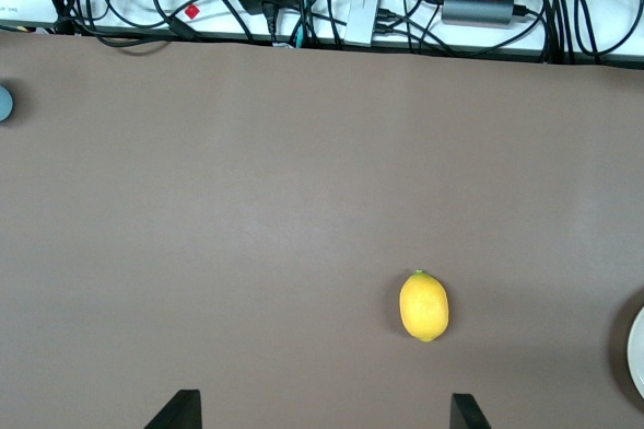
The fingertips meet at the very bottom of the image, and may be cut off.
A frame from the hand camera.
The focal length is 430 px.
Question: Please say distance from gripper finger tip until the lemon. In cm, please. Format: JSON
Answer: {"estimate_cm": 38.0}

